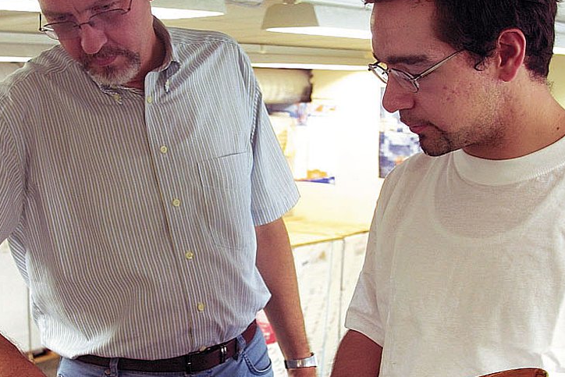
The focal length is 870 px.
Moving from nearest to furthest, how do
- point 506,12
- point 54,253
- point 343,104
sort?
point 506,12, point 54,253, point 343,104

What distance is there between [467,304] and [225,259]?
1.97 ft

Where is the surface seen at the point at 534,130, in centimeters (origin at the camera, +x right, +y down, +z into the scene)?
(35, -8, 126)

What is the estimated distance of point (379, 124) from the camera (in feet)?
23.9

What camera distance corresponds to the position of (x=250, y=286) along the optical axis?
5.85 ft

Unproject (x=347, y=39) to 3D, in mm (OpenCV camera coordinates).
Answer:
(424, -978, 5833)

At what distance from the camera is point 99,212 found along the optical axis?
164cm

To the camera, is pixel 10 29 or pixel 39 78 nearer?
pixel 39 78

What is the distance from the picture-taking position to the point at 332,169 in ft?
25.0

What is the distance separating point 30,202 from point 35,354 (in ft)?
18.2

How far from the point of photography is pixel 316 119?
768cm

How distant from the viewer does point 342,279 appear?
6486 mm

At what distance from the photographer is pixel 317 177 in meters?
7.71

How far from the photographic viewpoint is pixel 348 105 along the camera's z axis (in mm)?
7471

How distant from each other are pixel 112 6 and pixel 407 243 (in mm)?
648

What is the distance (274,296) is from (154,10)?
3.79 feet

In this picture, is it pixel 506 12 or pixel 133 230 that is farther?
pixel 133 230

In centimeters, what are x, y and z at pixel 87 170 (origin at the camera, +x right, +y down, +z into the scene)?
(-37, -3, 164)

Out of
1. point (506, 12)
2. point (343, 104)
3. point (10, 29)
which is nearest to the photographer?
point (506, 12)

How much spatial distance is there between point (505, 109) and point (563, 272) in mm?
238

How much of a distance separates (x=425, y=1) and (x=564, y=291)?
431 millimetres

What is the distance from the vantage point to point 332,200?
25.2ft

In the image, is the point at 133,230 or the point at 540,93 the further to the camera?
the point at 133,230
